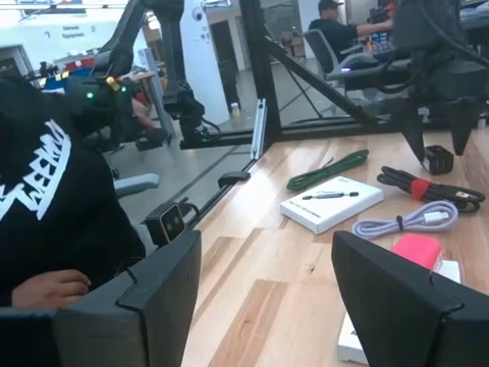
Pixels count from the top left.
Operator: fingertips to the black sweatshirt located at 18,217 under 20 cm?
Robot: Nope.
